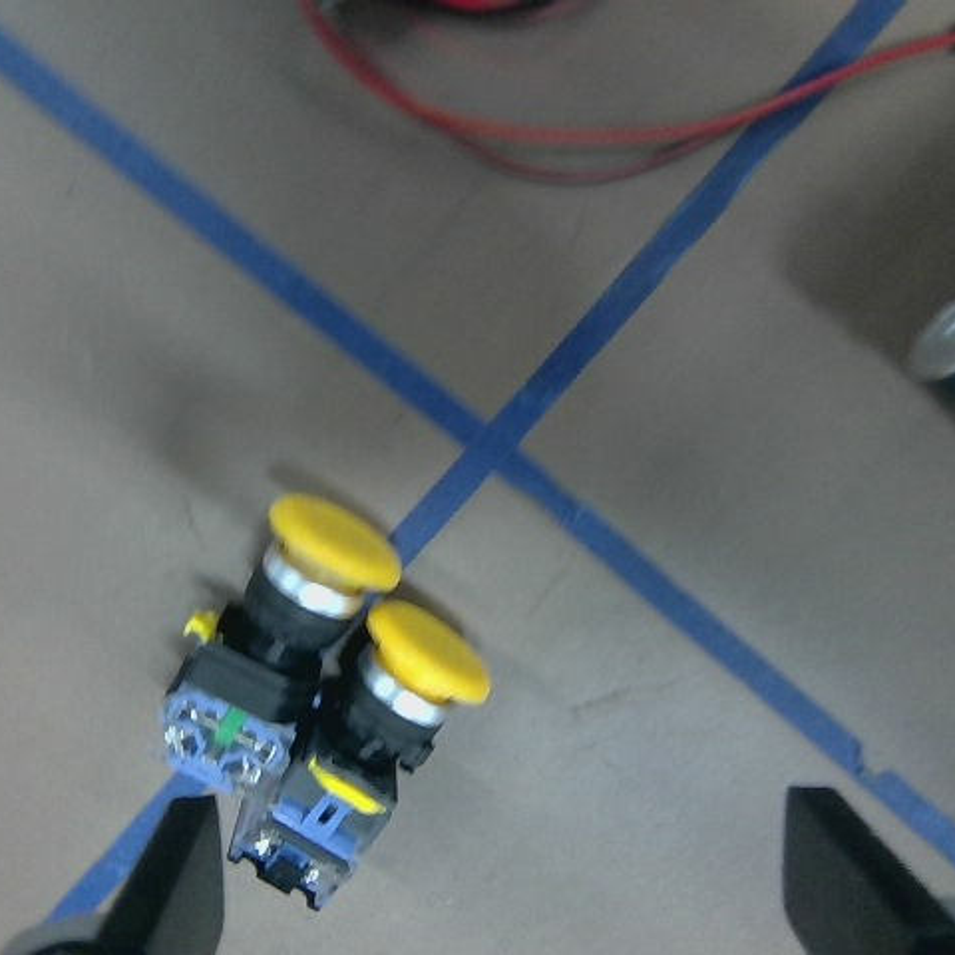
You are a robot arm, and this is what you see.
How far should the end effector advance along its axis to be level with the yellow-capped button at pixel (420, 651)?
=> Along the gripper's pointing direction, the yellow-capped button at pixel (420, 651) lies ahead of the fingertips by 7.8 centimetres.
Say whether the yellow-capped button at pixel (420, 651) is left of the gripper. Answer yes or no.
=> yes
